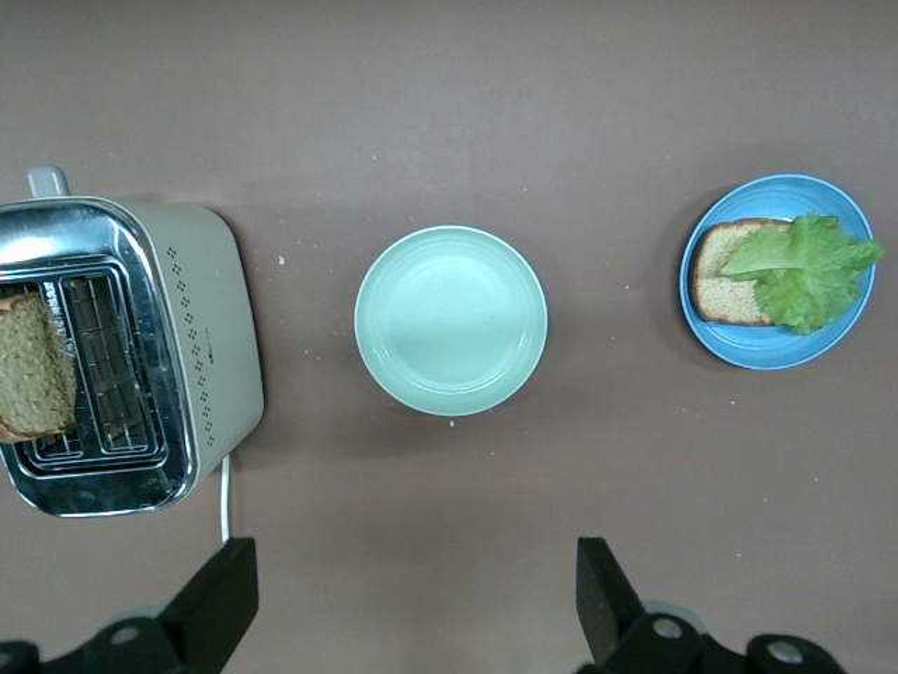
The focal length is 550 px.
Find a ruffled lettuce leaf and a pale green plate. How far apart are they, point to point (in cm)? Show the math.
Ruffled lettuce leaf: at (807, 267), depth ≈ 54.1 cm
Pale green plate: at (452, 319), depth ≈ 57.9 cm
Offset across the image ≈ 36.0 cm
Depth offset = 57.9 - 54.1 = 3.8 cm
Distance = sqrt(offset across the image^2 + depth offset^2) = sqrt(36.0^2 + 3.8^2) = 36.2 cm
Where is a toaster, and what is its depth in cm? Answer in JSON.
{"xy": [212, 337], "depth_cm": 47.4}
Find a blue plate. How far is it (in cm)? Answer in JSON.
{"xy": [769, 351], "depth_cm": 57.8}
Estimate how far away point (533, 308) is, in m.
0.565
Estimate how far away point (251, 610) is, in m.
0.146
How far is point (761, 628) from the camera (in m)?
0.664
